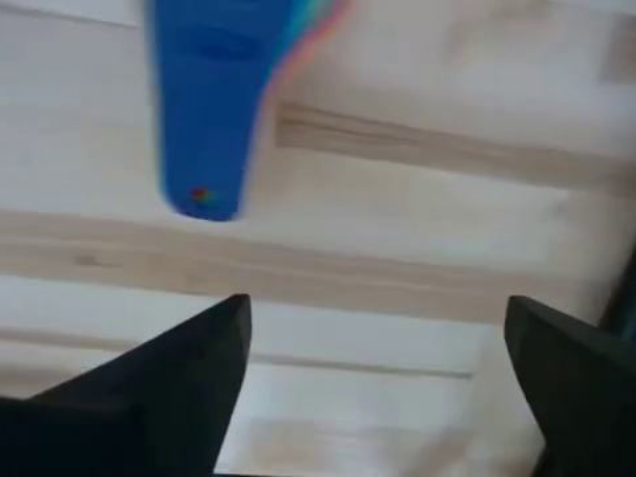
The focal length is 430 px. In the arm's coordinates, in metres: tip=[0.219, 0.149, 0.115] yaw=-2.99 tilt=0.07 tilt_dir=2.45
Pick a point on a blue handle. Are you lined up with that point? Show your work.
Blue handle: pixel (210, 121)
Spot straight below the gripper: (350, 180)
Offset right in the image: about -0.052 m
Offset up in the image: about 0.040 m
Image right, in the arm's axes = (cos(yaw), sin(yaw)) = (cos(-2.99), sin(-2.99)) = (-0.989, -0.151)
Image up, in the arm's axes = (-sin(yaw), cos(yaw)) = (0.151, -0.989)
Move = offset right * image right + offset up * image up = -0.052 * (-0.989, -0.151) + 0.040 * (0.151, -0.989) = (0.057, -0.032) m
New position = tip + move = (0.219, 0.149) + (0.057, -0.032) = (0.276, 0.117) m
Length of the move = sqrt(0.057^2 + (-0.032)^2) = 0.065 m
Lined up (within 0.02 m)? 0.065 >= 0.02, so no
